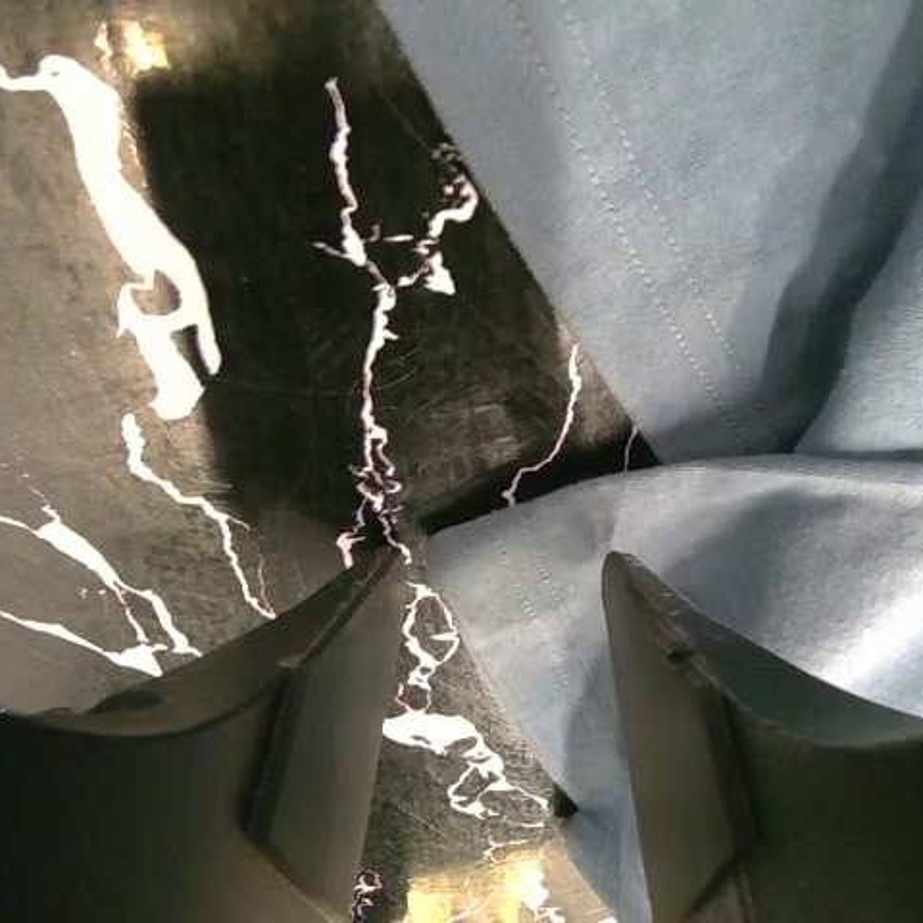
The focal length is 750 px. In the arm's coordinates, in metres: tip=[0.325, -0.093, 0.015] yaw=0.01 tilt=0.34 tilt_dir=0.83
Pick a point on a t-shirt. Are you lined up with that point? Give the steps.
T-shirt: pixel (814, 250)
Where the gripper would land: (497, 559)
Gap right in the picture: about 0.055 m
Gap up in the picture: about 0.059 m
Picture right, in the arm's axes = (cos(yaw), sin(yaw)) = (cos(0.01), sin(0.01)) = (1.000, 0.010)
Picture up, in the arm's axes = (-sin(yaw), cos(yaw)) = (-0.010, 1.000)
Move = gap right * picture right + gap up * picture up = 0.055 * (1.000, 0.010) + 0.059 * (-0.010, 1.000) = (0.054, 0.060) m
New position = tip + move = (0.325, -0.093) + (0.054, 0.060) = (0.379, -0.033) m
Distance to move = sqrt(0.054^2 + 0.060^2) = 0.081 m
Lined up (within 0.02 m)? 0.081 >= 0.02, so no
